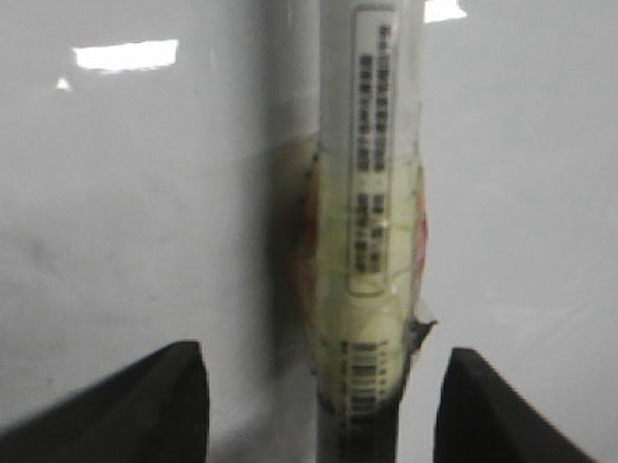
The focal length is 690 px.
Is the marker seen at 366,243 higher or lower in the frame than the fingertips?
higher
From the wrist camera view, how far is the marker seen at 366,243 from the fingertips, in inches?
1.4 in
